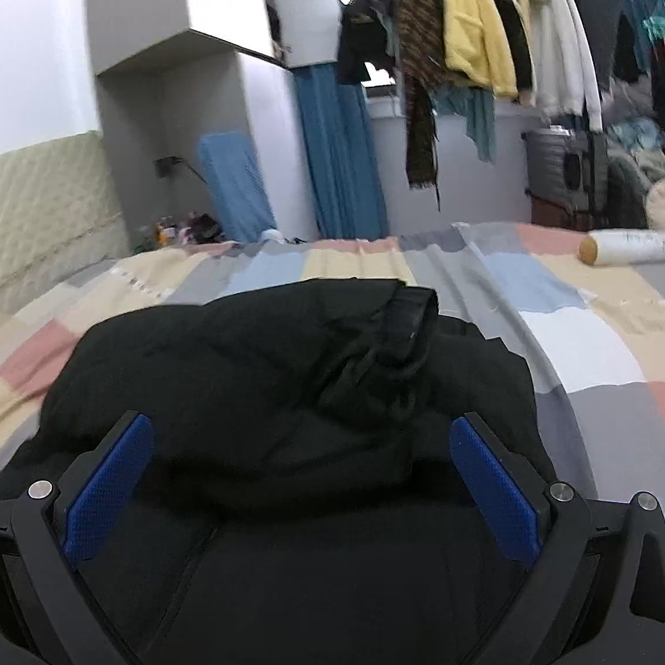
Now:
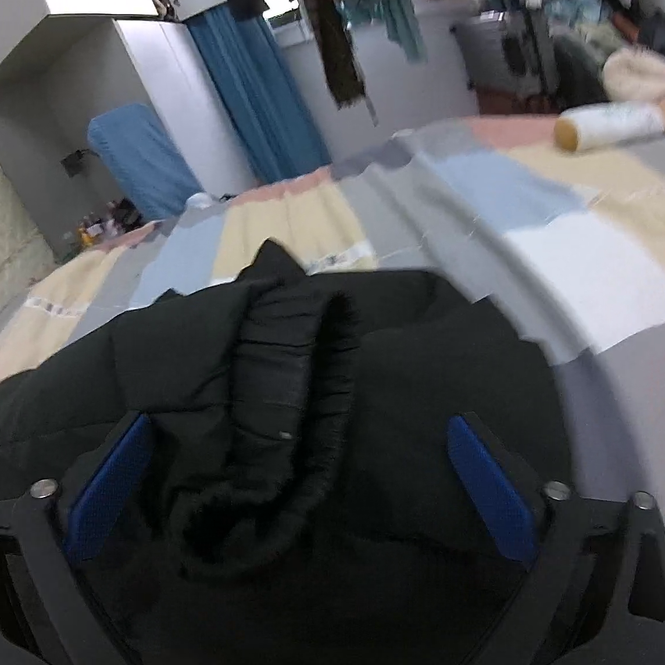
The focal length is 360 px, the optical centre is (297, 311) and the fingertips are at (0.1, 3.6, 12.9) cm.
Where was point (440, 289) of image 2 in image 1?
[470, 330]
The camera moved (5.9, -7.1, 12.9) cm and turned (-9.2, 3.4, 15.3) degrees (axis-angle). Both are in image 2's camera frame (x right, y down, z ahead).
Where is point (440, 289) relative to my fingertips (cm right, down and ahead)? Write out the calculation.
In image 1: (470, 330)
Lens distortion: large, but it mostly cancels out here
Without the rotation = (470, 330) rotated by (9.2, -3.4, -15.3) degrees = (438, 230)
Disparity in y = 230 - 289 = -59 px
Pixels from centre = 230 - 311 = -81 px
Depth = (focal length × move down - pixels from centre × move ahead) / disparity = (360 × (-7.1) - (-81) × 12.9) / (-59) = (-2556 - (-1044.9)) / (-59) = -1511.1 / (-59) = 25.6 cm
Right of the camera ≈ 10.8 cm
Down from the camera ≈ -1.6 cm
From the fingertips = (right, down, depth) - fingertips = (10.8, -1.6, 25.6) - (0.1, 3.6, 12.9) = (10.7, -5.2, 12.7) cm
Between the fingers? no
